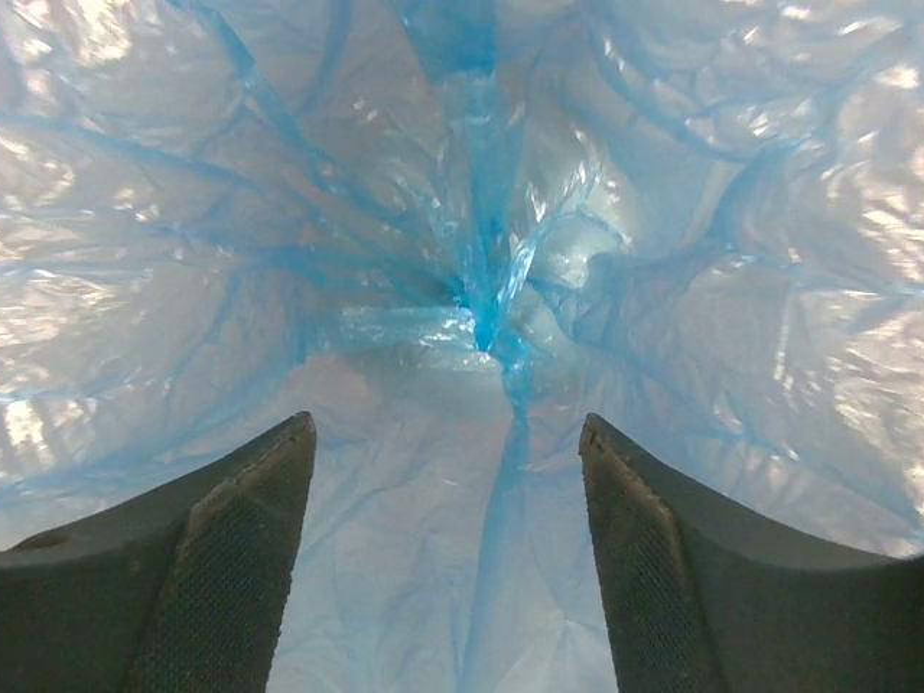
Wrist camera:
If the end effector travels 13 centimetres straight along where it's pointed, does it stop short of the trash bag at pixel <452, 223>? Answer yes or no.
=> yes
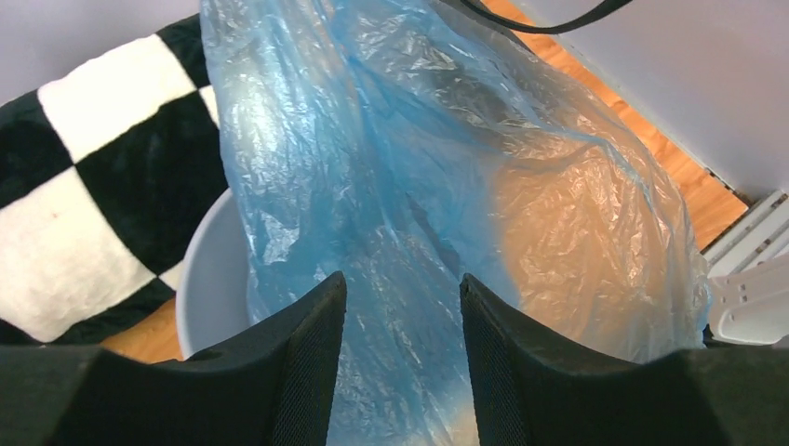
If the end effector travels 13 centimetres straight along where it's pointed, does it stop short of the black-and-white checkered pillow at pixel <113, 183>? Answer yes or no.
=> yes
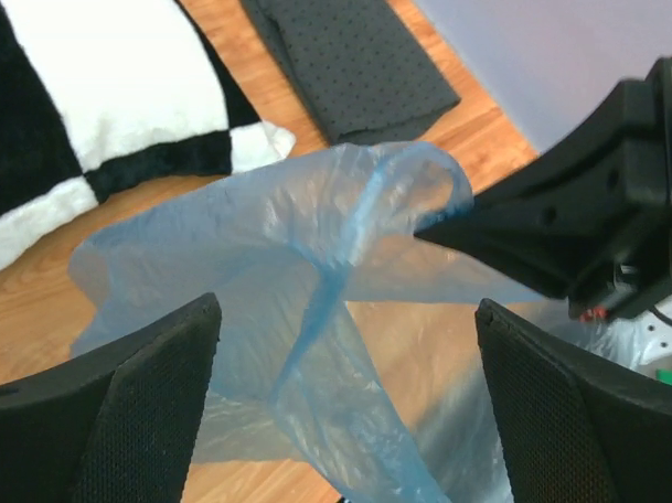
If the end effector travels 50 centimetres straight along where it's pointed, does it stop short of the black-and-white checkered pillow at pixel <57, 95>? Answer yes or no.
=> no
